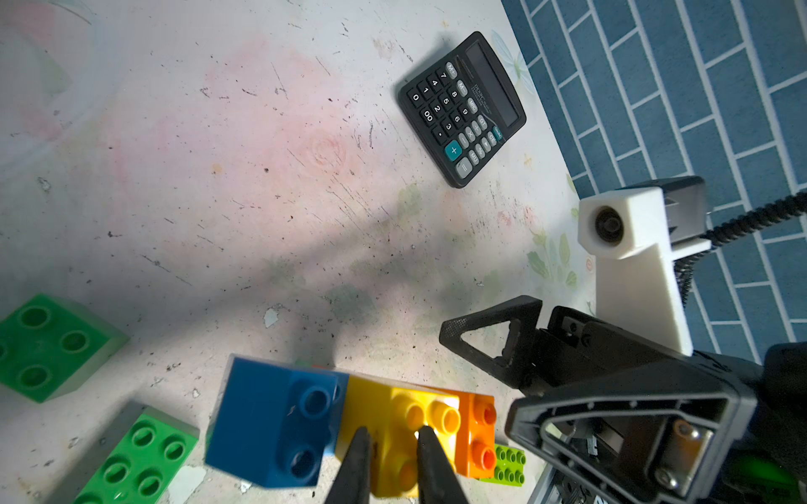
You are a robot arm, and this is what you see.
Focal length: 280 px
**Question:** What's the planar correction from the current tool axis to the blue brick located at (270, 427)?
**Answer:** Left by 39 millimetres / up by 7 millimetres.

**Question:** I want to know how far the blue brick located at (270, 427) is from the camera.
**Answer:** Approximately 88 millimetres.

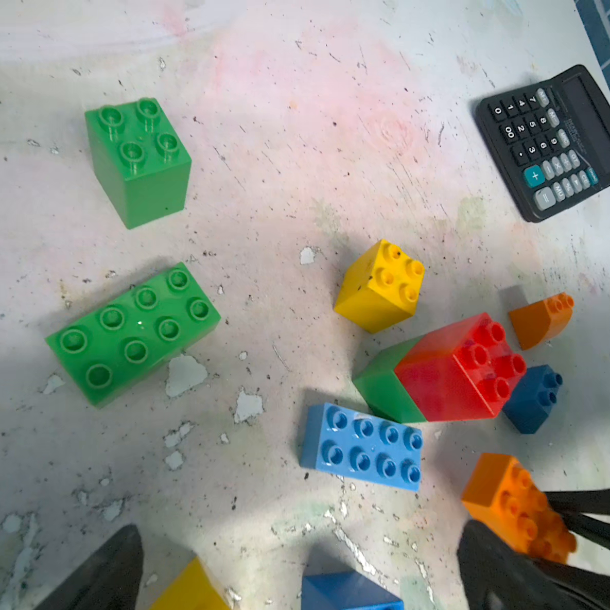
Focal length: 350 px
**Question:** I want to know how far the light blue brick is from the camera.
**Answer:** Approximately 179 millimetres.

